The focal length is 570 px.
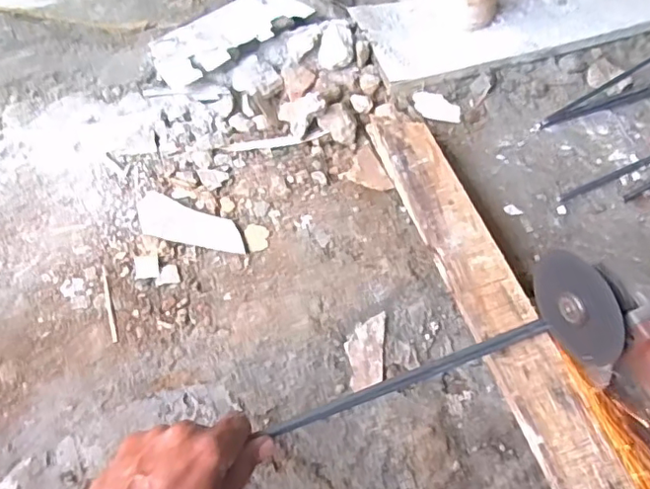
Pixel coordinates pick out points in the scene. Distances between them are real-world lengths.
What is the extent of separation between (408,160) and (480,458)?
0.317 m

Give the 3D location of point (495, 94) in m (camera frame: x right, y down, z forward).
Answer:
(0.225, -0.198, 0.761)

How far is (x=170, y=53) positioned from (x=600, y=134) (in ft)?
1.828

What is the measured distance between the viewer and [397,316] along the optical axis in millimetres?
592

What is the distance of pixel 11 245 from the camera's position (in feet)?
1.928

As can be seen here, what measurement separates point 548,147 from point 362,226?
10.93 inches

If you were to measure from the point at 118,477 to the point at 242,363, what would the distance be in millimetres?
177

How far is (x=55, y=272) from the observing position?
58.2cm

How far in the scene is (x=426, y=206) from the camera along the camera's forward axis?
60.7 centimetres

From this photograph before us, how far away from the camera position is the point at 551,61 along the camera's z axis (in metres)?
0.795

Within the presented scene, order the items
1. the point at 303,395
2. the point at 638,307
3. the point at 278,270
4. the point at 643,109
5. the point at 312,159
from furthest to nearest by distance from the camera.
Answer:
the point at 643,109, the point at 312,159, the point at 278,270, the point at 303,395, the point at 638,307

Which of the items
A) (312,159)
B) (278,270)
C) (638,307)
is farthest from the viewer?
(312,159)

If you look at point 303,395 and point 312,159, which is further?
point 312,159

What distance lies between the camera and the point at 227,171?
655 millimetres

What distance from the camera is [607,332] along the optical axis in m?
0.461

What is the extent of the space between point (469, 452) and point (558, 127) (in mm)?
437

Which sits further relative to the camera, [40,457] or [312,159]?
[312,159]

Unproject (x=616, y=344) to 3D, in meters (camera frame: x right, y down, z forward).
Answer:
(0.231, 0.079, 0.458)

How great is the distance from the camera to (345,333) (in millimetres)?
572

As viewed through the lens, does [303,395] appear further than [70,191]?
No

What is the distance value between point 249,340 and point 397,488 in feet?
0.638

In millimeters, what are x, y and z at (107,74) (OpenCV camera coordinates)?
(-272, -212, 703)

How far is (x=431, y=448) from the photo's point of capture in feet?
1.759
